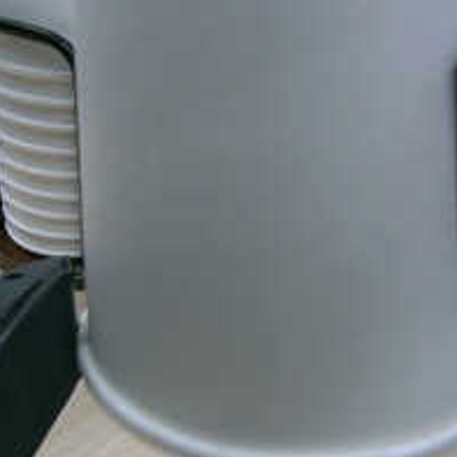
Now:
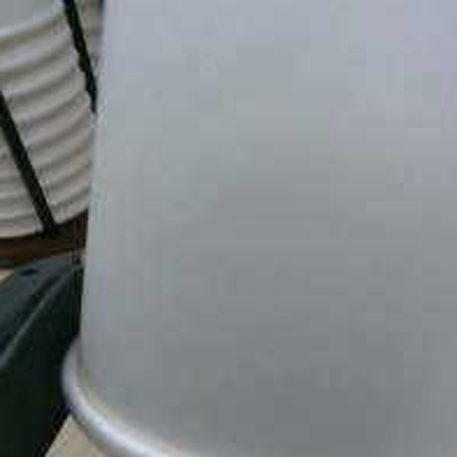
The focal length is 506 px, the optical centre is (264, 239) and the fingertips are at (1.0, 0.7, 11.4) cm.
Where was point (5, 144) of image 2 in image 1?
[76, 171]
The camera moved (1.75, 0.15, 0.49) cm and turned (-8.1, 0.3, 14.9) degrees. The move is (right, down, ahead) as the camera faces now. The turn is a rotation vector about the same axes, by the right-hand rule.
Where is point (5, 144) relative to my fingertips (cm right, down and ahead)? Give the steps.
Match in image 1: (76, 171)
Lens distortion: small
Corrected for the turn = (76, 171) rotated by (8.1, -0.3, -14.9) degrees = (48, 150)
Parallax in x = 48 - 5 = 43 px
Pixels from centre = 48 - 264 = -216 px
Depth = (focal length · move right - pixels from centre · move ahead) / parallax = (506 · 1.75 - (-216) · 0.49) / 43 = (885.5 - (-105.84)) / 43 = 991.34 / 43 = 23.1 cm
Right of the camera = (x - centre x) · depth / focal length = (5 - 264) · 23.1 / 506 = -11.8 cm
Down from the camera = (y - centre y) · depth / focal length = (144 - 239) · 23.1 / 506 = -4.3 cm
From the fingertips = (right, down, depth) - fingertips = (-11.8, -4.3, 23.1) - (1.0, 0.7, 11.4) = (-12.8, -5.0, 11.7) cm
Would the fingertips close on that exact spot? no
